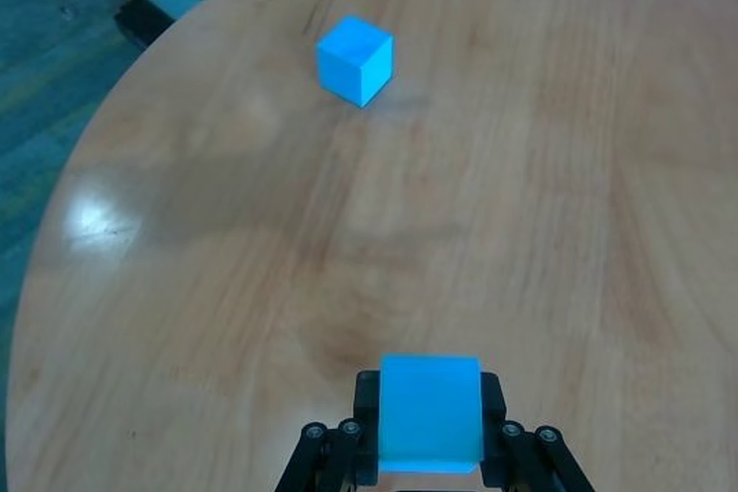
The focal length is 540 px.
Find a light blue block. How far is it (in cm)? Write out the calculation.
Pixel: (430, 428)
Opposite edges: (430, 357), (430, 472)
Size in pixels = 472 - 357 = 115 px
Actual size ~ 3.1 cm
Distance from the camera = focal length * actual size / size in pixels = 540 * 3.1 / 115 = 14.6 cm
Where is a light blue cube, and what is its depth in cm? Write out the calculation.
Pixel: (353, 56)
Opposite edges: (319, 42), (389, 77)
Size in pixels = sqrt((389 - 319)**2 + (77 - 42)**2) = 78 px
Actual size ~ 4.4 cm
Distance from the camera = focal length * actual size / size in pixels = 540 * 4.4 / 78 = 30.5 cm
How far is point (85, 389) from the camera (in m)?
0.232
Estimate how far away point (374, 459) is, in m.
0.140
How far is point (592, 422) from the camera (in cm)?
22.9
